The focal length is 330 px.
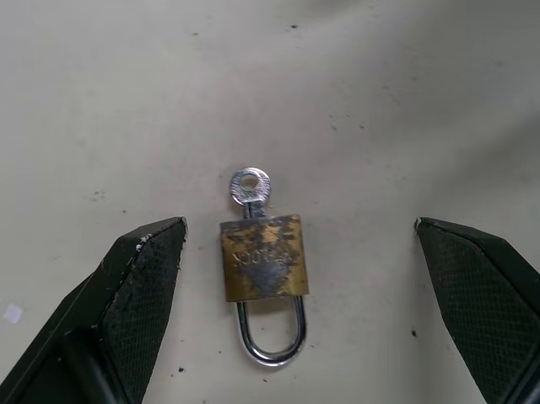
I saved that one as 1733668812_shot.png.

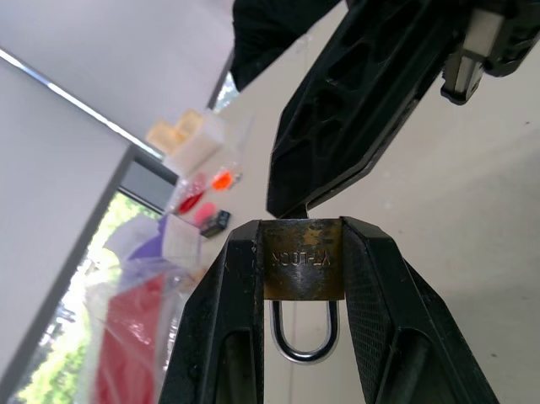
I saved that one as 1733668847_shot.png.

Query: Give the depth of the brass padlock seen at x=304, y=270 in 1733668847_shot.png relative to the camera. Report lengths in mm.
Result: ~95 mm
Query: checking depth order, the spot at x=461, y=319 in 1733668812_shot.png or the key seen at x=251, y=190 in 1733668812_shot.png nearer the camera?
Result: the spot at x=461, y=319 in 1733668812_shot.png
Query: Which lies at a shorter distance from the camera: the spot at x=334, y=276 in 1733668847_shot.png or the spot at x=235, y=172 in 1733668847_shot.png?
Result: the spot at x=334, y=276 in 1733668847_shot.png
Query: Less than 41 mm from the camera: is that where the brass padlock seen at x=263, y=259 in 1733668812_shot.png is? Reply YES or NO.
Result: NO
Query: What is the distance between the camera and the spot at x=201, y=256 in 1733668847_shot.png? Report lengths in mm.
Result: ~433 mm
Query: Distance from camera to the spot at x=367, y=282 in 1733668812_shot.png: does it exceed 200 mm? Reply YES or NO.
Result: NO
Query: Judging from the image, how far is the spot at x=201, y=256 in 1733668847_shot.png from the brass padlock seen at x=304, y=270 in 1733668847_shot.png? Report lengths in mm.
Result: ~355 mm
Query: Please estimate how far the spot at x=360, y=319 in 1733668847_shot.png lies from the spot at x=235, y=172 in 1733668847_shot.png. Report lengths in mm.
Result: ~457 mm
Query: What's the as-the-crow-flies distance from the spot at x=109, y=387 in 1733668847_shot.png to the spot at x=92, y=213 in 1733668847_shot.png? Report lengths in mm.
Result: ~530 mm
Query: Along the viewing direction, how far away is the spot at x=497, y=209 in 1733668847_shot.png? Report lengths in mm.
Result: ~199 mm
